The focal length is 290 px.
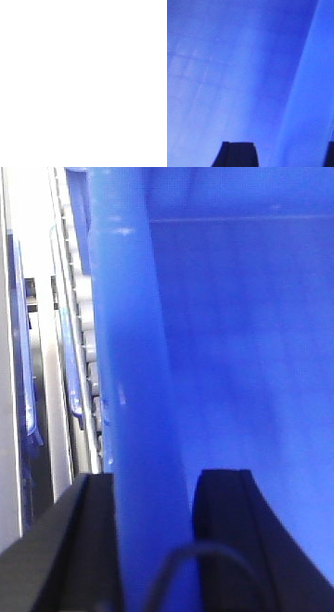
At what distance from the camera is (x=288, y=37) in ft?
0.935

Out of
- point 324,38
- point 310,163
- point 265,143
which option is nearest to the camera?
point 310,163

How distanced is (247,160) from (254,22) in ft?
0.720

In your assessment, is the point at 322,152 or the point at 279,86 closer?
the point at 322,152

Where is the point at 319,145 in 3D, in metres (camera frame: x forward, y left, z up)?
(0.104, -0.025, -0.022)

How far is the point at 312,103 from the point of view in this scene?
0.120 meters

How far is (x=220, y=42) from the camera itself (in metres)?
0.297

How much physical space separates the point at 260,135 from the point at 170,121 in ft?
0.280

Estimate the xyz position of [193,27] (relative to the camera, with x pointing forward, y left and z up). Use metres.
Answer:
(0.311, 0.058, 0.057)

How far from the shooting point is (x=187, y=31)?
31.2cm

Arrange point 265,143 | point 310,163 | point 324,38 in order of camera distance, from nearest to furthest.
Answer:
point 310,163 < point 324,38 < point 265,143

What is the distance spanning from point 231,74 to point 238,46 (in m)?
0.030

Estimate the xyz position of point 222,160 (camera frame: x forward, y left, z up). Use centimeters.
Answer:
(9.5, 0.9, -2.5)

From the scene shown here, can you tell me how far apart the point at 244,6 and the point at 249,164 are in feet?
0.780

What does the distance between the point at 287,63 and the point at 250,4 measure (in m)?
0.077

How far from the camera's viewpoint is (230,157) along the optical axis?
9.7 centimetres

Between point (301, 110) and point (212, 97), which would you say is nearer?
point (301, 110)

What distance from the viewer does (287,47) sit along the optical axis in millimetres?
282

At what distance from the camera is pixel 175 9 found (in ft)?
1.069

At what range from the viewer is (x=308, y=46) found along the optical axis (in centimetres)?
13.5

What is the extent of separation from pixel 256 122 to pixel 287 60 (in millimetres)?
66

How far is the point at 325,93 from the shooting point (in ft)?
0.396
